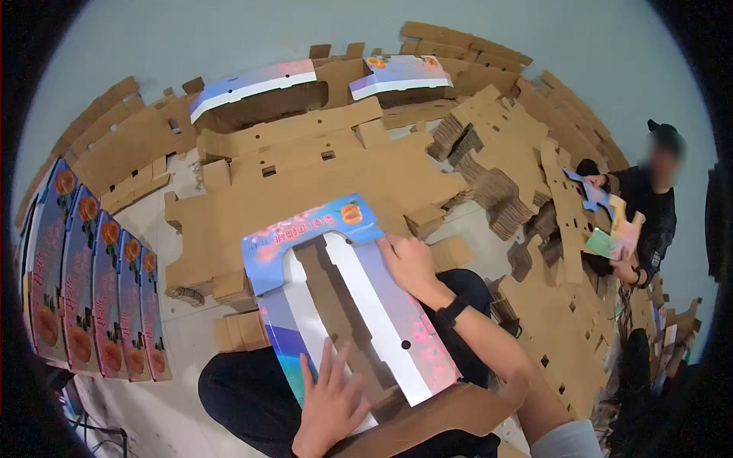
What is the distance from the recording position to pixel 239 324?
39.3 centimetres

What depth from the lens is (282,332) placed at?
0.319m

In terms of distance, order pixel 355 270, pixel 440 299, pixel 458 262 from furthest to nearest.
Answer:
pixel 458 262
pixel 355 270
pixel 440 299

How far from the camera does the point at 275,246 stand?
0.384 meters

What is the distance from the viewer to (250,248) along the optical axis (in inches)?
15.05

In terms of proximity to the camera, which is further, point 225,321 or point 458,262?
point 458,262

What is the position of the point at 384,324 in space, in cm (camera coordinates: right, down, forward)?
(2.4, 15.0, 32.8)

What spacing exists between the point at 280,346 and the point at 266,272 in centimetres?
12.4

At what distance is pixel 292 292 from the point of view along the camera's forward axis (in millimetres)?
353

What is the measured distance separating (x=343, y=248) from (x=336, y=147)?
38.2 cm

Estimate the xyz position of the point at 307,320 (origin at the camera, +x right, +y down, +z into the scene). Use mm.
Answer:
(-94, 150, 331)

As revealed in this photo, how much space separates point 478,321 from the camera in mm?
306

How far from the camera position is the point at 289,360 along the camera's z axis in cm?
29.5

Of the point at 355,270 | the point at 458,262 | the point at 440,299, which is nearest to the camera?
the point at 440,299

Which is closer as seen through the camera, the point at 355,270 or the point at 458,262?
the point at 355,270

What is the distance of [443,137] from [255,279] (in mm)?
781

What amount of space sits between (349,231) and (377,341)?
0.625 ft

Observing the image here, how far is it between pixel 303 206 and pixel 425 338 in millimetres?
434

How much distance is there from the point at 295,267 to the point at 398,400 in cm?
27.1

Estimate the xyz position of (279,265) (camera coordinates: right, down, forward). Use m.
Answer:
(-0.147, 0.070, 0.367)

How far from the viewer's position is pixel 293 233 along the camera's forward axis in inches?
15.86

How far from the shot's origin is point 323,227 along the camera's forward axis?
1.342ft

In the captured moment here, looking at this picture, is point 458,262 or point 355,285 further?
point 458,262
